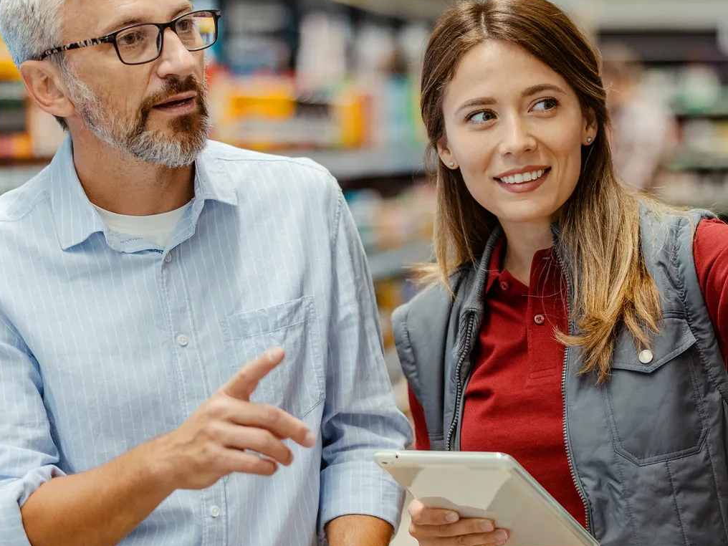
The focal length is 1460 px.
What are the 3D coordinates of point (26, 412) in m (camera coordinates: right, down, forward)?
(-0.42, 0.17, 1.86)

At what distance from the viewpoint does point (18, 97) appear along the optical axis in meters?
3.91

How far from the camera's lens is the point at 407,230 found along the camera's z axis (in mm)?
8839

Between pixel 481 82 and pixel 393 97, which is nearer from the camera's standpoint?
pixel 481 82

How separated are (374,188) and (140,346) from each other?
24.6ft

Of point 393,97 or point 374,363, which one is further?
point 393,97

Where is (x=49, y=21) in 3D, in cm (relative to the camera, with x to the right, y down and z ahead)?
(-40, -32, 193)

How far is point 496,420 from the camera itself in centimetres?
192

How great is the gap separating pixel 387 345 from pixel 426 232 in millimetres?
1145

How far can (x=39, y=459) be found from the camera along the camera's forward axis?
6.00ft

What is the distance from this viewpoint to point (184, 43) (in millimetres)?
1987

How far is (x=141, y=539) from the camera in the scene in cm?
190

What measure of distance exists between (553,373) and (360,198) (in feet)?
20.6

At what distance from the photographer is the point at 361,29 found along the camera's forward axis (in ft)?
32.4

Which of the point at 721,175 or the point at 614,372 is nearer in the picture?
the point at 614,372

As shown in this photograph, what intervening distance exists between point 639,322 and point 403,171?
778cm

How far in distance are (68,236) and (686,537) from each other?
872 millimetres

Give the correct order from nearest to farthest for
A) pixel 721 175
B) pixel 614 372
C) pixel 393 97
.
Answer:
pixel 614 372, pixel 393 97, pixel 721 175

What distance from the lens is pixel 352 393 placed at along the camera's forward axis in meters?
2.04

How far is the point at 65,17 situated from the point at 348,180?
6.90m

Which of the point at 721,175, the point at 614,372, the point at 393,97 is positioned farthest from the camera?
the point at 721,175

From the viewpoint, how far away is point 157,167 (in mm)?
1945

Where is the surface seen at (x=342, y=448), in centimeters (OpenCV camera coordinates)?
(-3, 24, 202)
